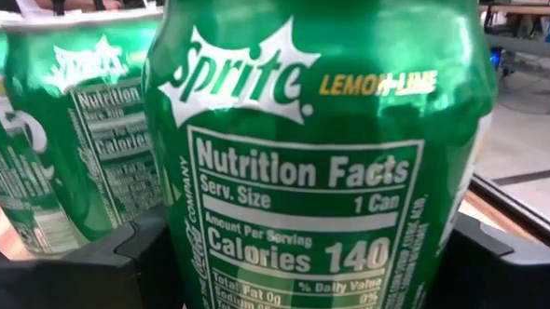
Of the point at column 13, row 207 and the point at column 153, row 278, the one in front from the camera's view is the point at column 153, row 278.
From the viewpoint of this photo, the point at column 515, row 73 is 300.9 cm away.
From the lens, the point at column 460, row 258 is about 6.7 cm away.
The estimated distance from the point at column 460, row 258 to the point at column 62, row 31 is 15.0 cm.
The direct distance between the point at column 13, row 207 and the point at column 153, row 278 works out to 13.5 cm.
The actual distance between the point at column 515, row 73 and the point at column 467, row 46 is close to 388.1 cm.
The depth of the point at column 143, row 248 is 6.3 cm.
